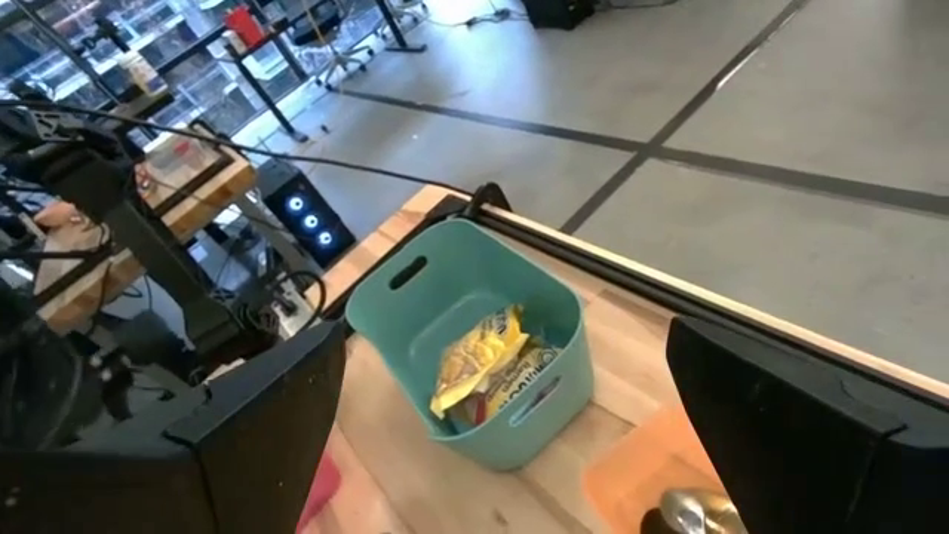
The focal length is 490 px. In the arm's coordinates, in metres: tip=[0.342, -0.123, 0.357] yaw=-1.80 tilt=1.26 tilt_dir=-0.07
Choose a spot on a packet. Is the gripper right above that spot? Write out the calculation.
Packet: at (479, 355)
Spot straight below the gripper: below the image
Error right in the image ≈ -0.141 m
Error up in the image ≈ 0.237 m
Image right, in the arm's axes = (cos(yaw), sin(yaw)) = (cos(-1.80), sin(-1.80)) = (-0.227, -0.974)
Image up, in the arm's axes = (-sin(yaw), cos(yaw)) = (0.974, -0.227)
Move = error right × image right + error up × image up = -0.141 × (-0.227, -0.974) + 0.237 × (0.974, -0.227) = (0.263, 0.084) m
New position = tip + move = (0.342, -0.123) + (0.263, 0.084) = (0.605, -0.039) m
Distance to move = √(0.263² + 0.084²) = 0.276 m
Lined up (within 0.02 m)? 0.276 ≥ 0.02, so no
